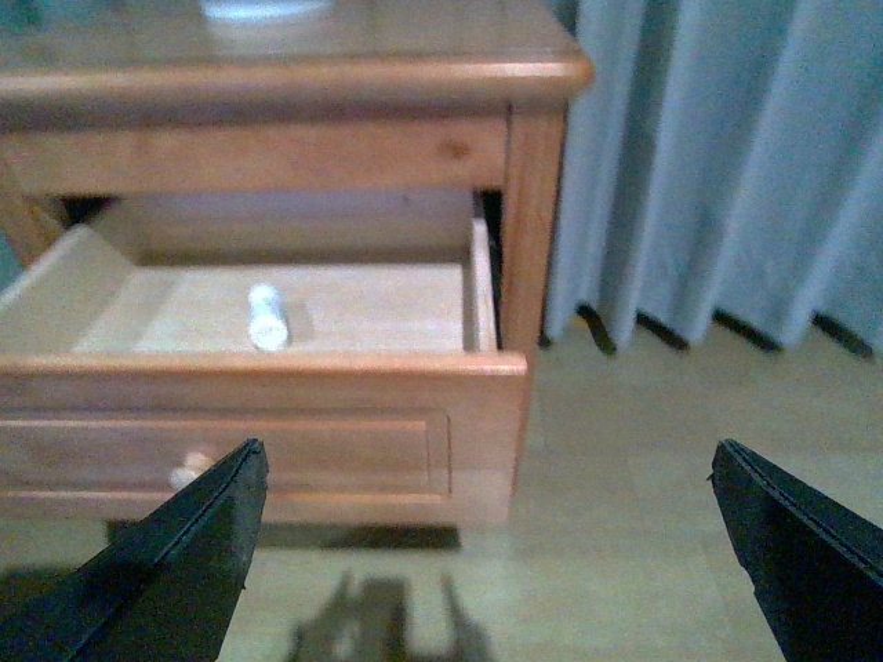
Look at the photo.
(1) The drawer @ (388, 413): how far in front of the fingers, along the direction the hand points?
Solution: 15.7 cm.
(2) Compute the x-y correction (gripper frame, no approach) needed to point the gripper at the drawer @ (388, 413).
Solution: Left by 3.7 cm, then down by 11.1 cm.
